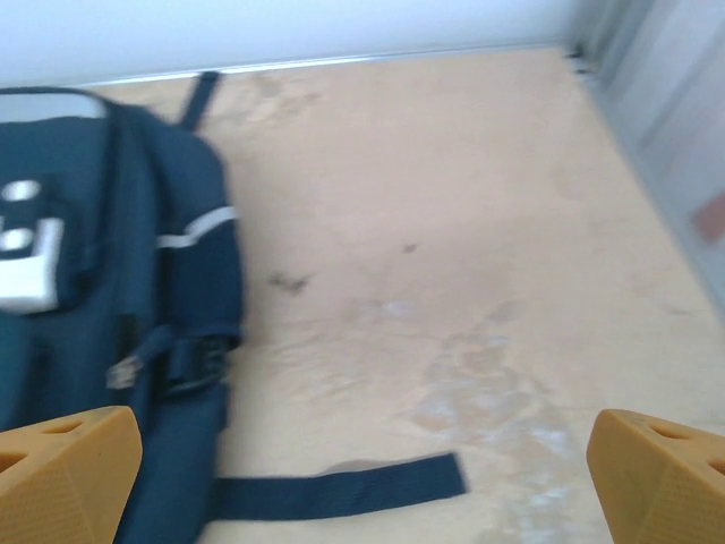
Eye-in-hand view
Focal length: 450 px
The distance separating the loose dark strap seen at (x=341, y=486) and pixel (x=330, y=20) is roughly 19.1 in.
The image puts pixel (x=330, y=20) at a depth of 20.2 in.
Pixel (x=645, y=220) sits 14.7 in from the camera.
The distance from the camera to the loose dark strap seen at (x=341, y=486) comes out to 10.6 in.
